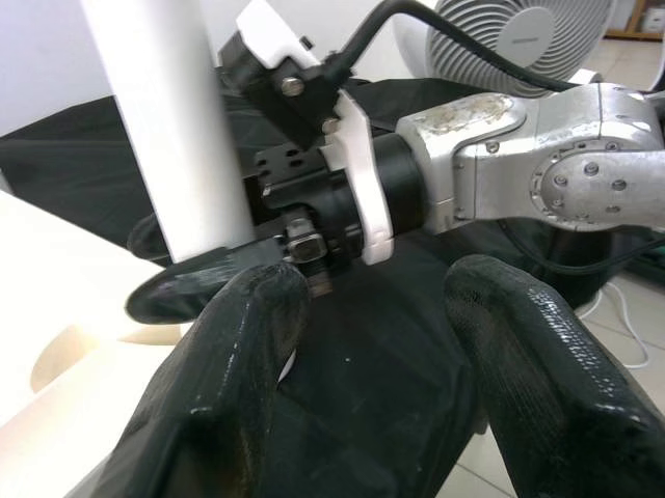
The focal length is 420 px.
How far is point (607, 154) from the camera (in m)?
0.170
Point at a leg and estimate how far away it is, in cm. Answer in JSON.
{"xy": [167, 115], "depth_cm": 15.7}
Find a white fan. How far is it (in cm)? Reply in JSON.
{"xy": [530, 35], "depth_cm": 48.6}
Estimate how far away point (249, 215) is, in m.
0.195
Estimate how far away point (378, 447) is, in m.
0.183
